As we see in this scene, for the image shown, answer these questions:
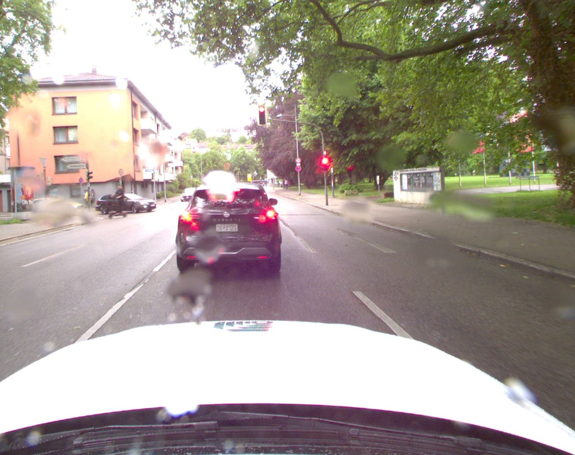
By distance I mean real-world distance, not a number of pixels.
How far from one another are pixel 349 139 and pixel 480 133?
12807 millimetres

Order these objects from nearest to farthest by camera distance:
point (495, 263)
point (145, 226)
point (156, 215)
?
point (495, 263) < point (145, 226) < point (156, 215)

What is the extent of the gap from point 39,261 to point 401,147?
30.9 meters

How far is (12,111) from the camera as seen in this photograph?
1682 centimetres

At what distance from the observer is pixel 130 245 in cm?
933

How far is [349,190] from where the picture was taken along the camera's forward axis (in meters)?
31.1

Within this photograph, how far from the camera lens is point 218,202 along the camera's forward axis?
228 inches

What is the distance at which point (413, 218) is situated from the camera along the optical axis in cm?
1397

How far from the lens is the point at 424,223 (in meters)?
12.5

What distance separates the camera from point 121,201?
65.4 feet

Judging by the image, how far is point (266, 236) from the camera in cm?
591

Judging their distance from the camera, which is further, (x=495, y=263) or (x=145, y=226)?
(x=145, y=226)

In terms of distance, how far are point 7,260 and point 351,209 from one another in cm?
1565

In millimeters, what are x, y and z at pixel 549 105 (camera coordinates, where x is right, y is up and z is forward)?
(6813, 3236, 10278)

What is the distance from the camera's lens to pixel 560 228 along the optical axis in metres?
9.84

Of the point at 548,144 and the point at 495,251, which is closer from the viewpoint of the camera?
the point at 495,251

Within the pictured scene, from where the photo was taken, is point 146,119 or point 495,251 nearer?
point 495,251

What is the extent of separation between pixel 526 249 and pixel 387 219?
658cm

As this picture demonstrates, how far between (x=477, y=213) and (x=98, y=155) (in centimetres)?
3107

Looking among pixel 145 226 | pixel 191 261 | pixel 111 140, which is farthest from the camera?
pixel 111 140

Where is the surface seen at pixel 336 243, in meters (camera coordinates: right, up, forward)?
(1.18, -0.37, 9.62)

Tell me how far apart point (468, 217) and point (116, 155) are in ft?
98.1

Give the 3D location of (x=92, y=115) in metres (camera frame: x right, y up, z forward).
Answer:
(-18.52, 10.41, 31.07)
